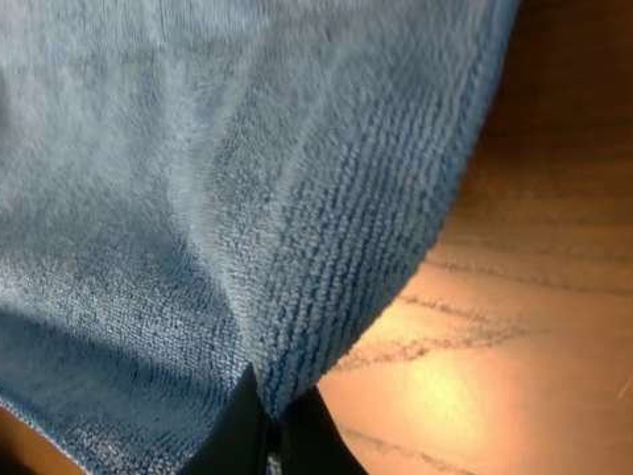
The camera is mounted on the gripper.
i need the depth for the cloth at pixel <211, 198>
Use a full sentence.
Measured from the camera, the cloth at pixel <211, 198> is 140 millimeters away.
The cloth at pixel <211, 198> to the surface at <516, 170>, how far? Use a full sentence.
The 3D distance between the cloth at pixel <211, 198> and the surface at <516, 170> comes to 93 millimeters.
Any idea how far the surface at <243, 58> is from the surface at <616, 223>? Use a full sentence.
The segment joining the surface at <243, 58> and the surface at <616, 223> has a length of 121 millimeters.
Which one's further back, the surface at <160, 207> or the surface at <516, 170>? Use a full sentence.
Of the pair the surface at <160, 207> and the surface at <516, 170>, the one farther out is the surface at <160, 207>.
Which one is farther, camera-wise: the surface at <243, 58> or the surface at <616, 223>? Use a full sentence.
From the camera's viewpoint, the farther of the surface at <243, 58> and the surface at <616, 223> is the surface at <243, 58>.
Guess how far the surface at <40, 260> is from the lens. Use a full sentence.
The camera is separated from the surface at <40, 260> by 179 millimeters.
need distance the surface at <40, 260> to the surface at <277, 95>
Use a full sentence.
The surface at <40, 260> and the surface at <277, 95> are 132 millimeters apart.
